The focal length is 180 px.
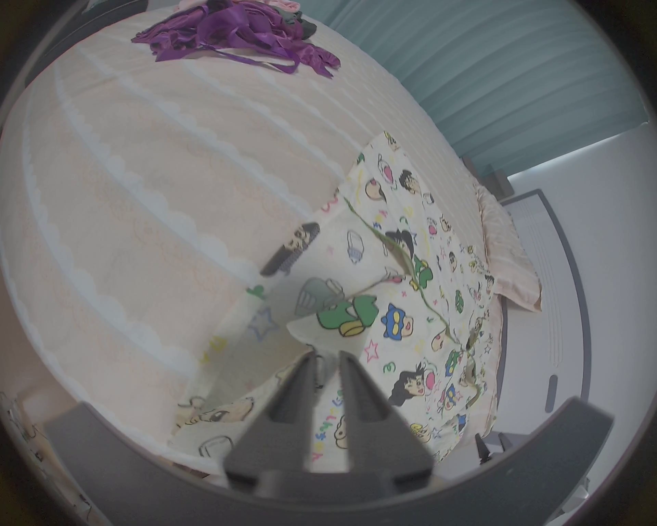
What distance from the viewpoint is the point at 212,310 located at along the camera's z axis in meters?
0.104

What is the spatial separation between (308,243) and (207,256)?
0.081m

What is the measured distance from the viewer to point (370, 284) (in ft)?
0.585

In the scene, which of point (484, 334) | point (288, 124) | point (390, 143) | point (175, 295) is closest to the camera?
point (175, 295)

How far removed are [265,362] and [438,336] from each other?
24.4 cm

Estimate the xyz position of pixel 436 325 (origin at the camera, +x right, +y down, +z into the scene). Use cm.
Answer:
(16.0, 9.1, 22.5)

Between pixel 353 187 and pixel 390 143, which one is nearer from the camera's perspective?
pixel 353 187

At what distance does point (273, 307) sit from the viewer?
0.393 feet

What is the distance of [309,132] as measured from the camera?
0.609ft

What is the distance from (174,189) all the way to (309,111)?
20.1cm

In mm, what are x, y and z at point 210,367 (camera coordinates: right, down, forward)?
(-75, 67, 90)

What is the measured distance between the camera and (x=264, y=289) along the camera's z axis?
0.401 ft

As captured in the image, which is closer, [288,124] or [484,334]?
[288,124]

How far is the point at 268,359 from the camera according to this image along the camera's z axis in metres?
0.109

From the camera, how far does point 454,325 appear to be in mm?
272

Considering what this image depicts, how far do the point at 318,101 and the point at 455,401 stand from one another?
56.8cm

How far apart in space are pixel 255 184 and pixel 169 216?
73 mm

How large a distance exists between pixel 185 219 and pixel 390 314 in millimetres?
211

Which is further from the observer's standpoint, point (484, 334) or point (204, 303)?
point (484, 334)

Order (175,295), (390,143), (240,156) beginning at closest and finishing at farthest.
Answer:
(175,295), (240,156), (390,143)

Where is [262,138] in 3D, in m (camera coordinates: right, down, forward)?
(-0.065, -0.124, 0.150)

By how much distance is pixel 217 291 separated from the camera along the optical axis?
108 millimetres

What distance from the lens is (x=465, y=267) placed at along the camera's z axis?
35.0 cm
